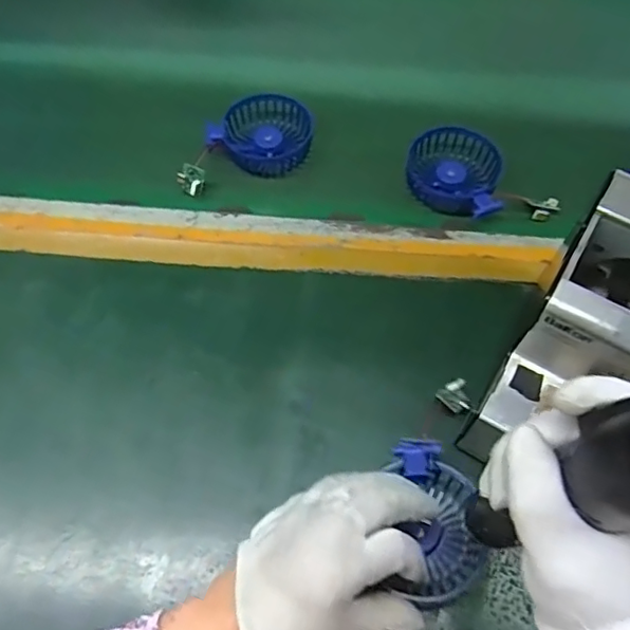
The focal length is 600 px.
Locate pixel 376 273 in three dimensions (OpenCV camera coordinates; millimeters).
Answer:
(54, -36, 520)

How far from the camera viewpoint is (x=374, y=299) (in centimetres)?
51.0

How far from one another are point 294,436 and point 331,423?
0.030m

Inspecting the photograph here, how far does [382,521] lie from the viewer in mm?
343

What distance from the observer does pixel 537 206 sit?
550 mm

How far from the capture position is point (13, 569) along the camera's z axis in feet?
1.372

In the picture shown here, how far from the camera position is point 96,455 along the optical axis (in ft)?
1.502

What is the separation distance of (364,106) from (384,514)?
16.45 inches

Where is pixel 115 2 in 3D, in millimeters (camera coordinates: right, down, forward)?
(-240, -376, 723)

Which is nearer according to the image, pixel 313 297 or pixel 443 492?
pixel 443 492

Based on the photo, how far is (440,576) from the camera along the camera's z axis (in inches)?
16.02

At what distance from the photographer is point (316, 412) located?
470 mm

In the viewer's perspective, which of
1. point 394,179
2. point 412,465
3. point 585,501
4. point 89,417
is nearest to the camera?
point 585,501

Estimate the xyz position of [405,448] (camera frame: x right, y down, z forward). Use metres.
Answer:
(0.063, 0.093, 0.417)

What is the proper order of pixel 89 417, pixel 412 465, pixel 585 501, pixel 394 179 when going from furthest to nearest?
pixel 394 179
pixel 89 417
pixel 412 465
pixel 585 501

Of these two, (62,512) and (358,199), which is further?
(358,199)

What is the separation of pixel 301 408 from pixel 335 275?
0.122 metres

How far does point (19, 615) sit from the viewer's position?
1.321 ft

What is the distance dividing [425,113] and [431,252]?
161 millimetres

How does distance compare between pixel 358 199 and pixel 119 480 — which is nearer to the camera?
pixel 119 480

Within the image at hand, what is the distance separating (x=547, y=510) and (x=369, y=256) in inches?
12.98

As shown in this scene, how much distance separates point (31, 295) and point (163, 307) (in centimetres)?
12.0

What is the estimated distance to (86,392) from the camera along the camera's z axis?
1.581ft
